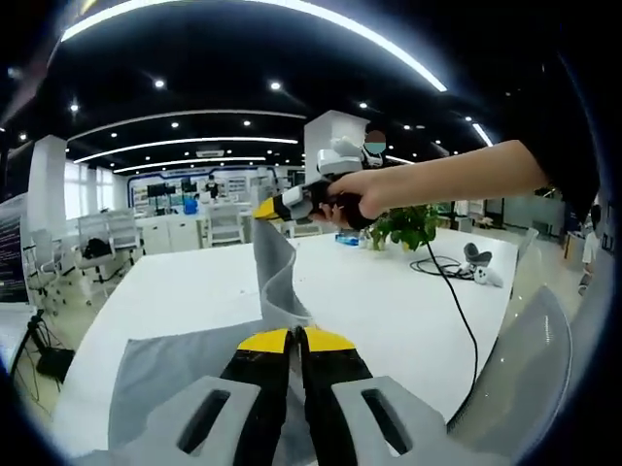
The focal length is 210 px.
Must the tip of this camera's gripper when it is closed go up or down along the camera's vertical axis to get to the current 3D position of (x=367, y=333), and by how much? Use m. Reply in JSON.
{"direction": "down", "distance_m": 0.164}

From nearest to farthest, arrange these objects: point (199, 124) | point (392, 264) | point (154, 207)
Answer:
1. point (392, 264)
2. point (199, 124)
3. point (154, 207)

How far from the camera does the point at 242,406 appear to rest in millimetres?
46

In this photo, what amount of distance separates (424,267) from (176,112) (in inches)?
175.99

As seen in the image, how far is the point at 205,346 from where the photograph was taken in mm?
346

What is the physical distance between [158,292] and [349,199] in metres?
0.648

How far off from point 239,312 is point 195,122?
15.789 feet

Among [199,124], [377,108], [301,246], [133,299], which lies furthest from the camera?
[199,124]

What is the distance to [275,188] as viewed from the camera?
3875 mm

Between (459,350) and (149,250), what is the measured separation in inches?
120.83

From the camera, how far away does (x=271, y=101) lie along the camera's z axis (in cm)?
328.0

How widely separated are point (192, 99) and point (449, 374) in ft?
14.161

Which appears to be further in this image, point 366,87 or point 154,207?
point 154,207

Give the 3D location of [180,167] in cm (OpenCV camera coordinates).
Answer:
(-371.1, -204.6, 507.6)

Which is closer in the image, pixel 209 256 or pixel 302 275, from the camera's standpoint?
pixel 302 275

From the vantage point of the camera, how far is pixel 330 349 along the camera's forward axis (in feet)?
0.278

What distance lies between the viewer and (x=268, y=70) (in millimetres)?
2334

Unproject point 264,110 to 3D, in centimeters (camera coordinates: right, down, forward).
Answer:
(-82.3, -257.6, 359.1)

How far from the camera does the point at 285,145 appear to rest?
565.3 centimetres

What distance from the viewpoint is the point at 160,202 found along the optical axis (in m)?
4.734

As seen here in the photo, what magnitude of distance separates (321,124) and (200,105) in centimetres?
243.9

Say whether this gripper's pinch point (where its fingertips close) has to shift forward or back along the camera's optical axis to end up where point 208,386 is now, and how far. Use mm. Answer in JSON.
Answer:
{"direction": "back", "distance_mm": 72}

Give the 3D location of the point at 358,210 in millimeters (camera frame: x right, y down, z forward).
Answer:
(73, -36, 277)

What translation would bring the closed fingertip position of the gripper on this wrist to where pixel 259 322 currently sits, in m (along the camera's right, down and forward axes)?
(-0.107, 0.154, 0.326)

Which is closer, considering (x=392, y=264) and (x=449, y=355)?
(x=449, y=355)

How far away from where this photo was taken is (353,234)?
1140 mm

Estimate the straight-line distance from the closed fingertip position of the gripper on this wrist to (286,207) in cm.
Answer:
20.3
